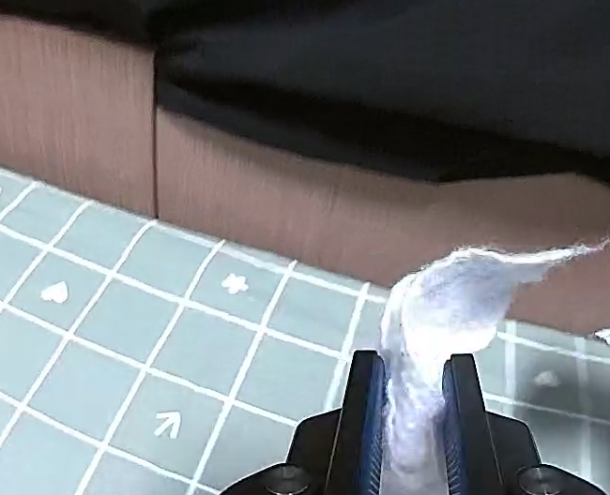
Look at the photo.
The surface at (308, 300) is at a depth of 0.33m.
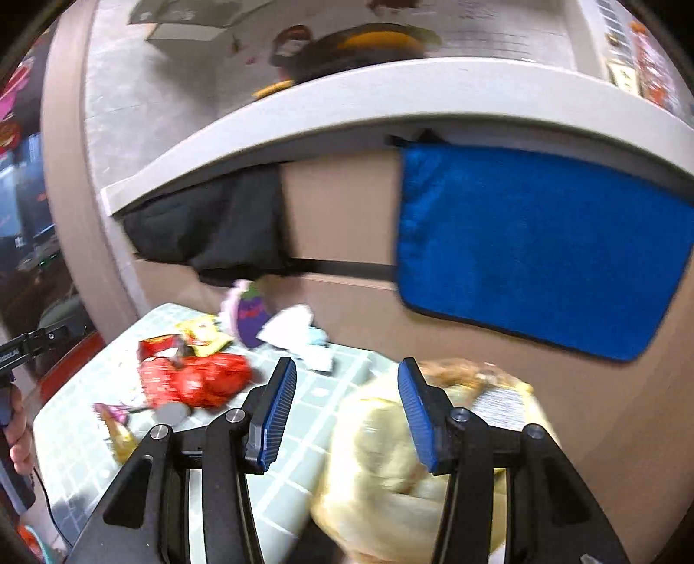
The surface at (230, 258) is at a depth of 0.36m.
